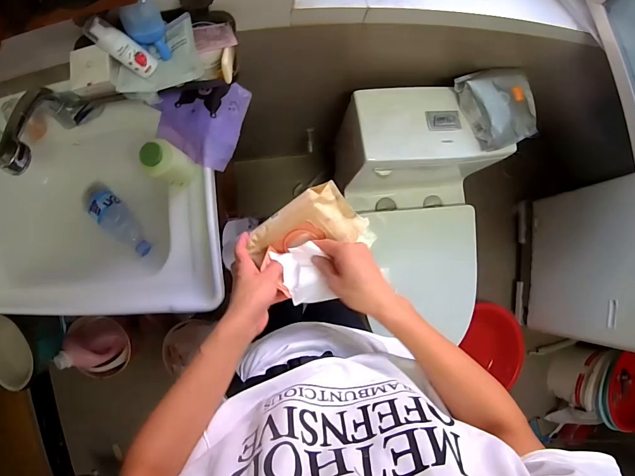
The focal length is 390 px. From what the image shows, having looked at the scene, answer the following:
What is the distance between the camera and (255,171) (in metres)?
1.276

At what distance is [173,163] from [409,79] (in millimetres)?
619

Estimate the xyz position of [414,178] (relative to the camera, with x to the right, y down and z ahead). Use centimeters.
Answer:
(28.7, -17.1, 111.3)

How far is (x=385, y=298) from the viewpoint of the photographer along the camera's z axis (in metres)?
0.448

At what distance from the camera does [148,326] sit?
1.283 metres

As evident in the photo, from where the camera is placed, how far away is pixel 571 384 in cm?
134.4

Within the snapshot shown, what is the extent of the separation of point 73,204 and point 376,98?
0.699 metres

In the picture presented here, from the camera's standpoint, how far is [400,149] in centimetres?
81.0

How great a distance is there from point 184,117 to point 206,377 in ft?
1.541

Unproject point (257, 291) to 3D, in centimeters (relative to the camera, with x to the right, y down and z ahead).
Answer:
(-7.0, 6.4, 45.9)

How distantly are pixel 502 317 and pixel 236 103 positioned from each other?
3.981 feet

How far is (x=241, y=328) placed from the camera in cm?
43.8

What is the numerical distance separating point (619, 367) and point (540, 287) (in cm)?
49.1

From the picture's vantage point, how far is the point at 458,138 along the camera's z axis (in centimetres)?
82.6

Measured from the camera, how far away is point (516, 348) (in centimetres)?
135.8

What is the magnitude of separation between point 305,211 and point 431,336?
0.234 meters

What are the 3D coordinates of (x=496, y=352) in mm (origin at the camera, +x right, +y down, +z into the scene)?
(720, 468, 1398)

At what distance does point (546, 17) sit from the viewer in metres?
0.595
